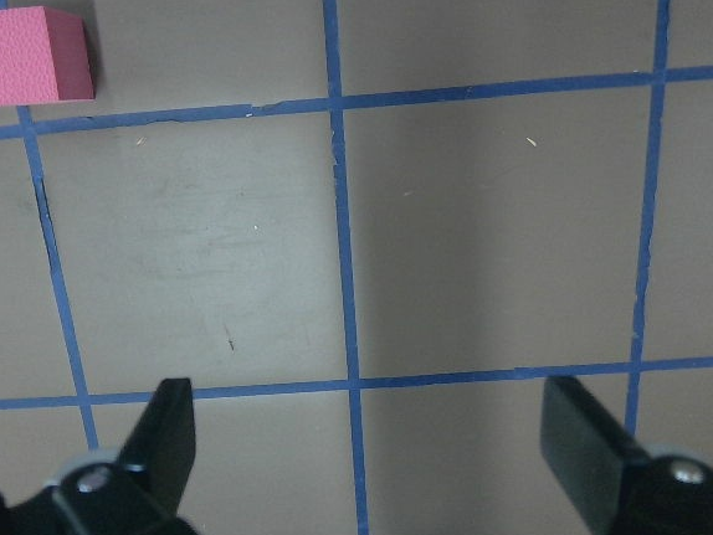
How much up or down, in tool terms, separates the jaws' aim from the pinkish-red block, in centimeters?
Up by 11.3 cm
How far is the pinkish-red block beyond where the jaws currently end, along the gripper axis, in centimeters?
~23.4 cm
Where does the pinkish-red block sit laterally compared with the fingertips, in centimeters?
Left by 20.9 cm
